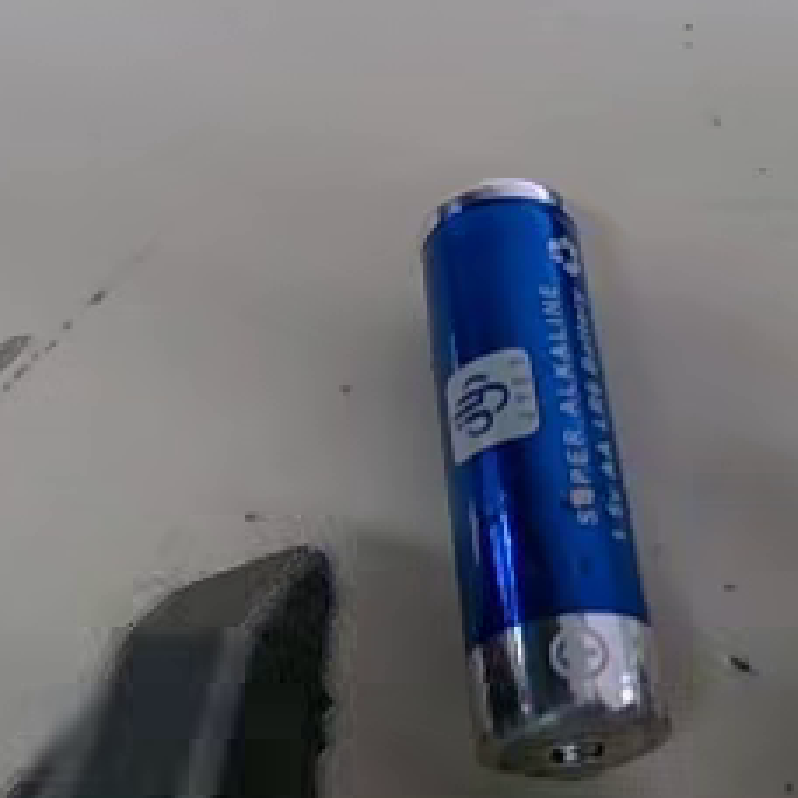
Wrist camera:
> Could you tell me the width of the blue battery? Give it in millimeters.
13 millimetres
